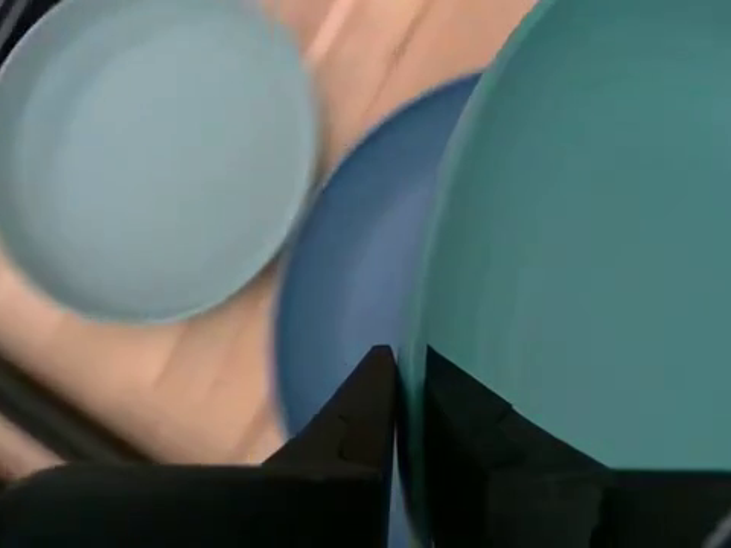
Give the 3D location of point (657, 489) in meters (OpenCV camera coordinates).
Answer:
(0.021, 0.015, 0.035)

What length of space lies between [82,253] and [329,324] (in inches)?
6.02

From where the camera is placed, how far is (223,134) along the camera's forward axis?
10.86 inches

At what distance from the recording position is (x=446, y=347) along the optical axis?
112mm

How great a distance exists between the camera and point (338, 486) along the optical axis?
1.37 inches

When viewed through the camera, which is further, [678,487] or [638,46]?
[638,46]

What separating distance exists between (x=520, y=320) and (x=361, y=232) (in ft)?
0.46

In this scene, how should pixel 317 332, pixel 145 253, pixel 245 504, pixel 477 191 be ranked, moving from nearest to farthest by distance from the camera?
pixel 245 504
pixel 477 191
pixel 317 332
pixel 145 253

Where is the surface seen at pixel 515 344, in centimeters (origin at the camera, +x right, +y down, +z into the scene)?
(3.7, 1.8, 12.3)

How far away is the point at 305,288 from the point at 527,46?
6.49 inches

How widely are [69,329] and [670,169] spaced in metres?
0.30

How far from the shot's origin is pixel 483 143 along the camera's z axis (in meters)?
0.12

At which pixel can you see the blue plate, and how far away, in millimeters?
(347, 289), 251 millimeters

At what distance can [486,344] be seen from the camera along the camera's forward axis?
4.69 inches

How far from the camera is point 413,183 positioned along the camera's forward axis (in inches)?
10.01

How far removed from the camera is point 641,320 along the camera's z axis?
0.443 ft

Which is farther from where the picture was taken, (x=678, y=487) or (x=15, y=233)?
(x=15, y=233)

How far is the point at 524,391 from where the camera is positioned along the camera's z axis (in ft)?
0.40
